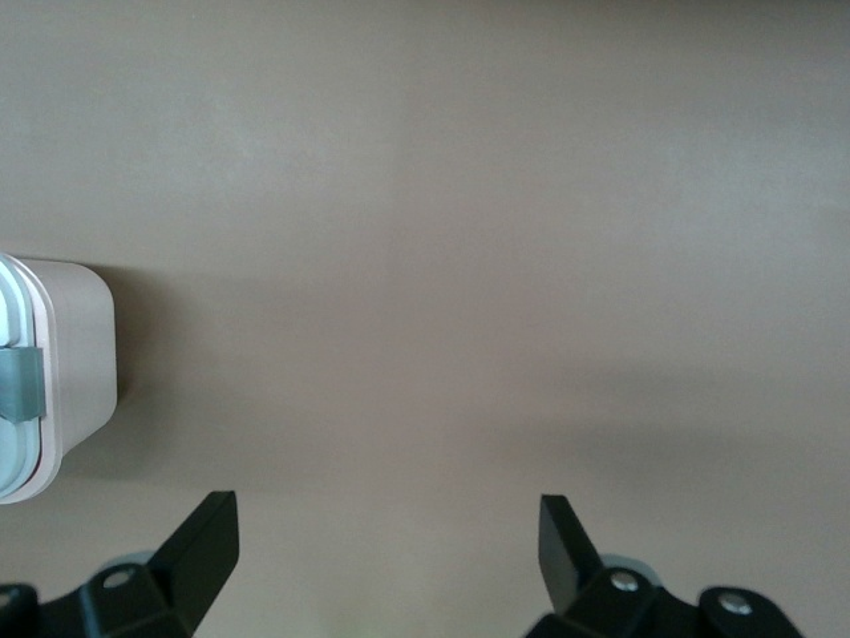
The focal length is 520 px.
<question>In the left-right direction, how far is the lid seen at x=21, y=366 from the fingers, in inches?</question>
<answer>Just about 13.1 inches left.</answer>
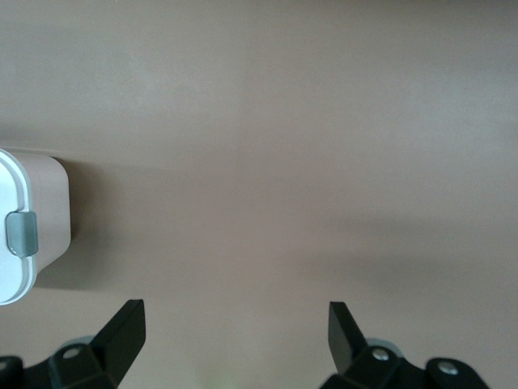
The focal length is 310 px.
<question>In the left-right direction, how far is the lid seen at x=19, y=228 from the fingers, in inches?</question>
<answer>Just about 12.7 inches left.</answer>
